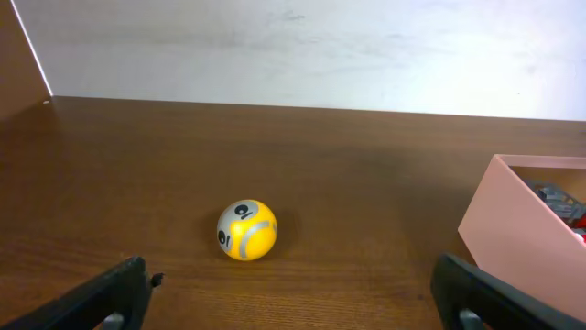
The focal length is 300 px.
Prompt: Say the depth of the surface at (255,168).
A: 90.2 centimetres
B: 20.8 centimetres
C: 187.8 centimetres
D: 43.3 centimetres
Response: D

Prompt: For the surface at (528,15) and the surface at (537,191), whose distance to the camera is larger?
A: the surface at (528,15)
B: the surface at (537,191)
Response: A

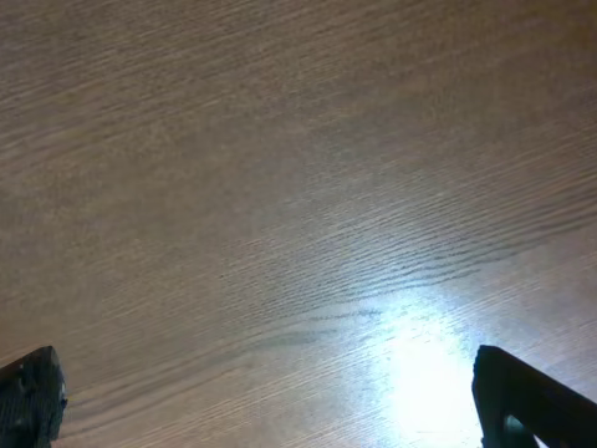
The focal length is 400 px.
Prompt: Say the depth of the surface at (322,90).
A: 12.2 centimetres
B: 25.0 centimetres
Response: B

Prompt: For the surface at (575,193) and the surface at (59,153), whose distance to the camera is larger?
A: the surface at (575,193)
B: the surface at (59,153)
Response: A

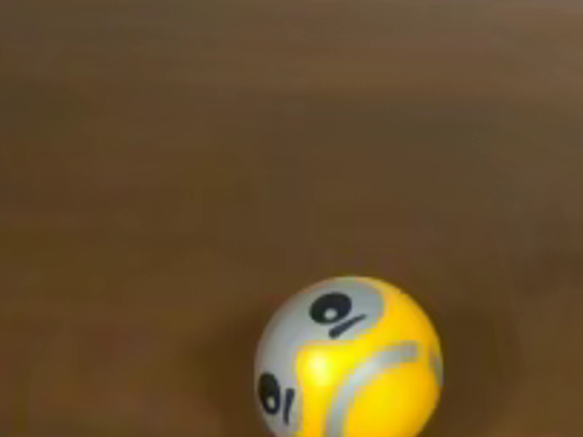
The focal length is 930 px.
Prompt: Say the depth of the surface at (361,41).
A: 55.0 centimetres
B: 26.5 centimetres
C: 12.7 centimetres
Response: A

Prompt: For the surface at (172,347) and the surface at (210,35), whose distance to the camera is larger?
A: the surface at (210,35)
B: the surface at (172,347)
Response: A

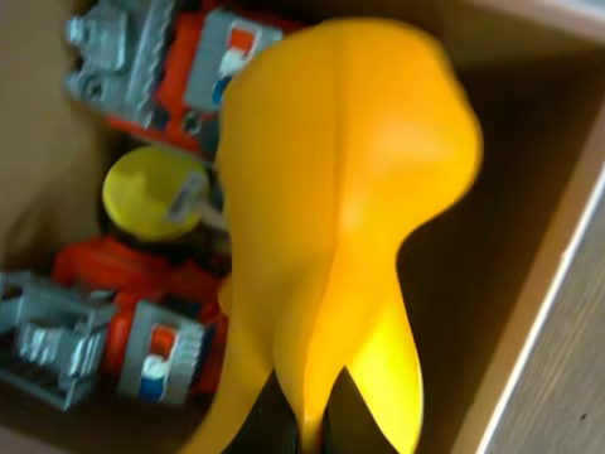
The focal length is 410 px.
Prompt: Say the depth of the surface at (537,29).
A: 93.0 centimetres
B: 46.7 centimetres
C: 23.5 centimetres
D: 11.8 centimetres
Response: D

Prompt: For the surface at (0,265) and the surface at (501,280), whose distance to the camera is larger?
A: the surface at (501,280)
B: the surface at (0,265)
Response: B

